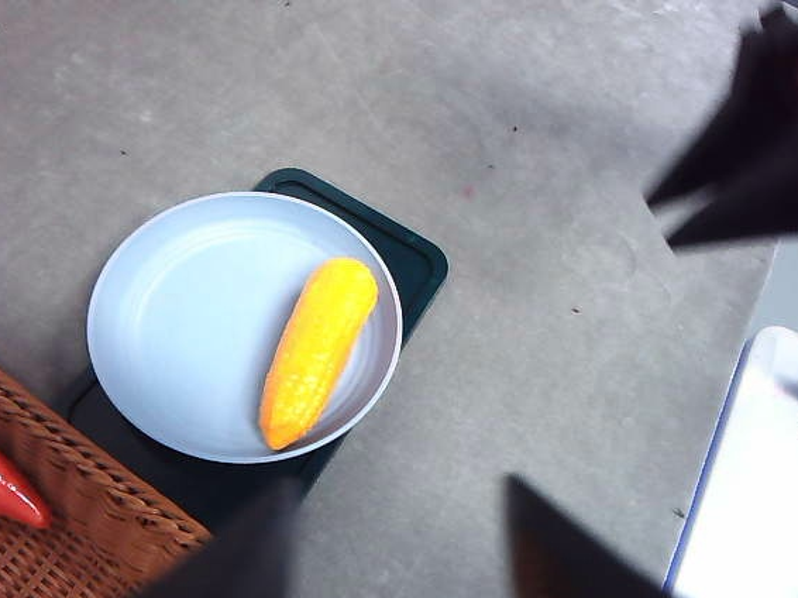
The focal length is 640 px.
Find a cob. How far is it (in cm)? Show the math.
Location: (317, 349)
Edge pixels: (268, 445), (356, 259)
Span in pixels = √((356 − 268)² + (445 − 259)²) = 206 px
Physical span ≈ 14.5 cm
Distance from the camera = focal length × physical span ÷ span in pixels = 640 × 14.5 ÷ 206 = 45.0 cm
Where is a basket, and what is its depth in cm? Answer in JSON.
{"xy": [40, 564], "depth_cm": 36.2}
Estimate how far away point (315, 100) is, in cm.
56.3
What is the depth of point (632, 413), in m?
0.47
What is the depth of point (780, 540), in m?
0.44
